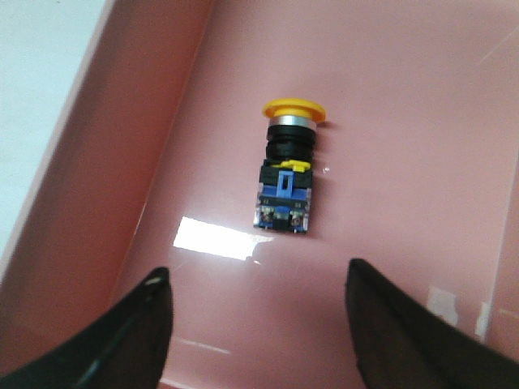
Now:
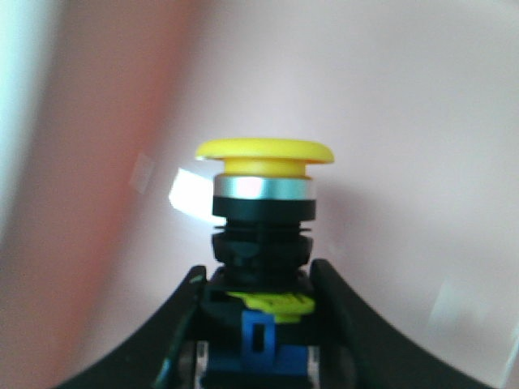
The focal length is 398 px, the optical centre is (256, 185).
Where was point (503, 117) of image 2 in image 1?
[442, 57]
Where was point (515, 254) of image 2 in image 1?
[472, 162]
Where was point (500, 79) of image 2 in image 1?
[435, 30]
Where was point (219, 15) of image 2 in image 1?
[213, 13]
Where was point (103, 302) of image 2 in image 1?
[144, 237]
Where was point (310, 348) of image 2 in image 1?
on the gripper
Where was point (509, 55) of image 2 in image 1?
[439, 11]
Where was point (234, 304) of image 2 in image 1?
on the gripper
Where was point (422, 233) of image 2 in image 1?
[392, 154]
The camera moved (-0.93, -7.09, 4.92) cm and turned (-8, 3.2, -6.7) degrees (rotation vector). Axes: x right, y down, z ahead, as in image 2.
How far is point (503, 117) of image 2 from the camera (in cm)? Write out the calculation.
Same point in image 1: (442, 57)
Lens distortion: small
Without the rotation = (442, 57) rotated by (8, -3.2, 6.7) degrees = (442, 19)
Disparity in y = 19 - 117 = -98 px
Pixels from centre = 19 - 185 = -166 px
Depth = (focal length * move down - pixels from centre * move ahead) / disparity = (398 * (-7.09) - (-166) * 4.92) / (-98) = (-2821.82 - (-816.72)) / (-98) = -2005.1 / (-98) = 20.5 cm
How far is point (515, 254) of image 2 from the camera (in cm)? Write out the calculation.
Same point in image 1: (472, 162)
Lens distortion: small
Without the rotation = (472, 162) rotated by (8, -3.2, 6.7) degrees = (451, 131)
Disparity in y = 131 - 254 = -123 px
Pixels from centre = 131 - 185 = -54 px
Depth = (focal length * move down - pixels from centre * move ahead) / disparity = (398 * (-7.09) - (-54) * 4.92) / (-123) = (-2821.82 - (-265.68)) / (-123) = -2556.14 / (-123) = 20.8 cm
